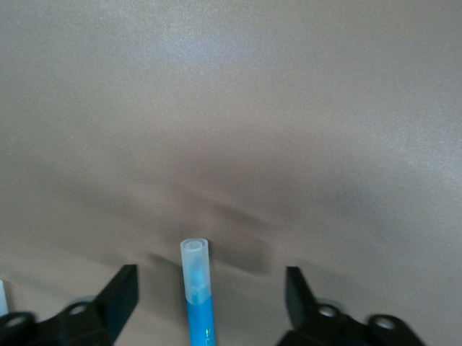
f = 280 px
Question: How far is the blue marker near (196, 270) from me, looking through this camera? (in cm) Answer in JSON.
Answer: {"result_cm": 15.9}

Question: up or down, end-effector frame, gripper line to the blue marker near (196, 270), how far
(in cm) Answer in JSON. Positive means up.
Answer: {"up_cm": 0.5}

Question: Tell me the sideways offset of the blue marker near (196, 270) relative to the end effector. (in cm) Answer in JSON. Positive means right.
Answer: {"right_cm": -1.0}

